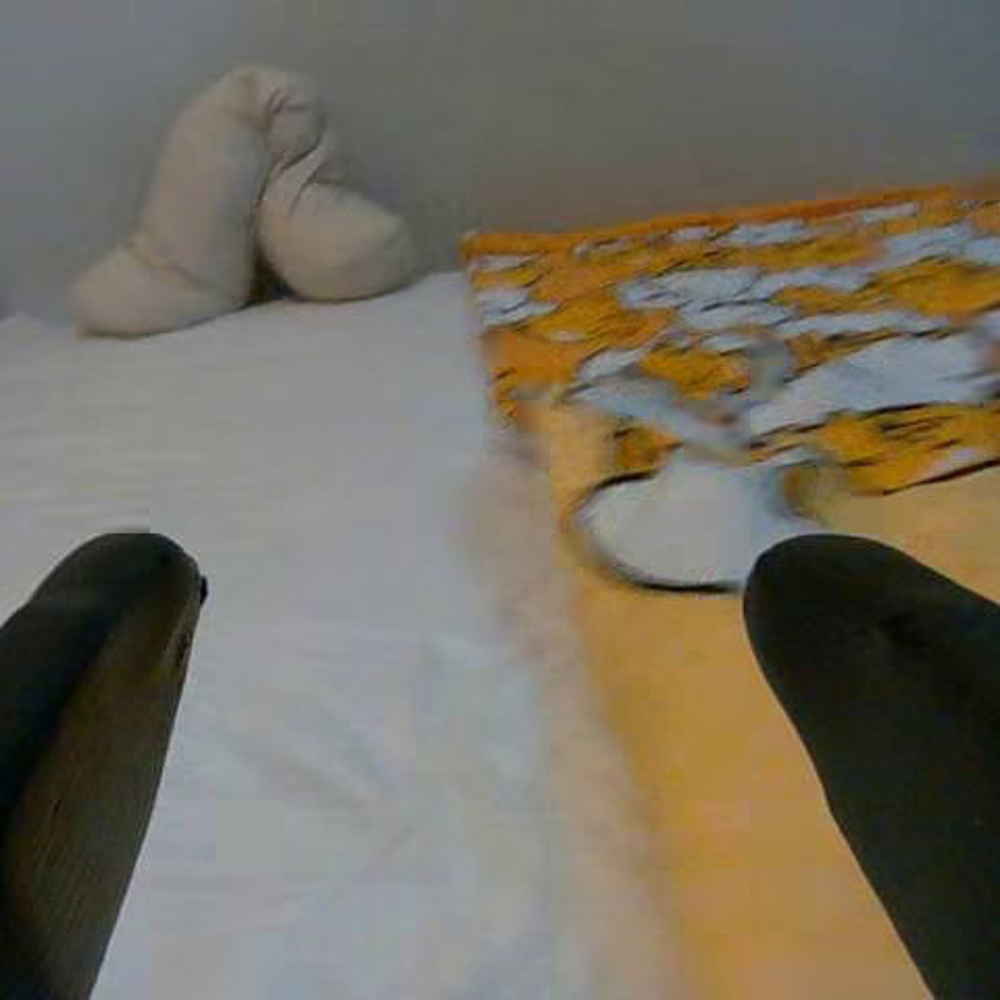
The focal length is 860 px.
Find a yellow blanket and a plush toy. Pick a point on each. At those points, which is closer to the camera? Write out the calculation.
Yellow blanket: pixel (878, 342), depth ≈ 66.7 cm
Plush toy: pixel (246, 176), depth ≈ 110.4 cm
Depths: 66.7 < 110.4
Answer: yellow blanket
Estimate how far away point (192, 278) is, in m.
1.134
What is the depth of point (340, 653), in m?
0.407
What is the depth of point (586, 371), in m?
0.693
